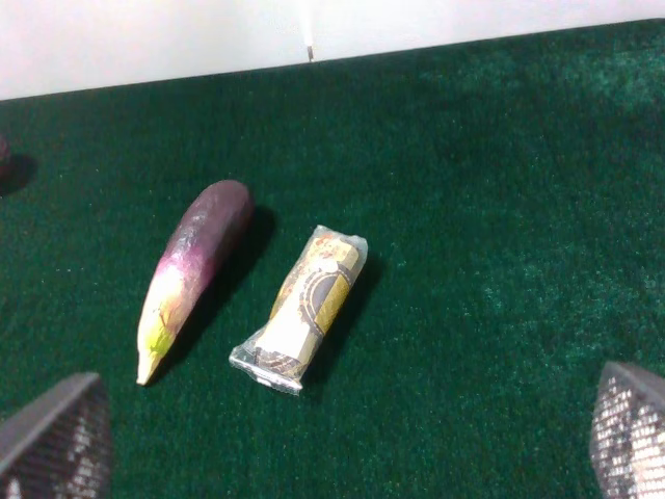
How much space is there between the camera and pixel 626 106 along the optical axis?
1.808ft

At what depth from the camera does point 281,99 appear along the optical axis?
620mm

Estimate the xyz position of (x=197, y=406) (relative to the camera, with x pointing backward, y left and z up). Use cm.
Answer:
(-41.3, 8.7, -10.1)

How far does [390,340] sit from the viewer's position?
0.427 meters

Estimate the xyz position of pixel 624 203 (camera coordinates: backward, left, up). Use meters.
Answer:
(-0.481, -0.224, 0.038)

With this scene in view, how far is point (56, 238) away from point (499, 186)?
1.212 feet

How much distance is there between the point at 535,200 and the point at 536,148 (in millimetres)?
61

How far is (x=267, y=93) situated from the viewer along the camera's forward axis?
62.9 cm

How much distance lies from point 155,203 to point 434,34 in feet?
1.078

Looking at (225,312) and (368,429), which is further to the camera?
(225,312)

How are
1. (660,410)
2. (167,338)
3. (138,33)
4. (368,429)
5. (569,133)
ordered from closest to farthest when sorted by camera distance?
(660,410)
(368,429)
(167,338)
(569,133)
(138,33)

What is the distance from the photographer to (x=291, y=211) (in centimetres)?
51.8

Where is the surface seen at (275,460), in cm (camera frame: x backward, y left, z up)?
(-38.4, 3.3, -12.6)

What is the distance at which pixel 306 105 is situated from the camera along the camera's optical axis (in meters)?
0.609

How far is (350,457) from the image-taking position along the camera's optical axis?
1.243 ft

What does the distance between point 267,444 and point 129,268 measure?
19.4 cm

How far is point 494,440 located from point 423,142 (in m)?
0.274

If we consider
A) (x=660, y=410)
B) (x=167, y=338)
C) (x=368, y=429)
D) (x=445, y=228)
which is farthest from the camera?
(x=445, y=228)

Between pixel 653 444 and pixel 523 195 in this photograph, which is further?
pixel 523 195

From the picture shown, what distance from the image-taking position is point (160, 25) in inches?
24.76

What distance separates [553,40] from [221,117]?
337 mm

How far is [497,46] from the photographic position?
632 millimetres

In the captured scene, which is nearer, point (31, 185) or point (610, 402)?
point (610, 402)
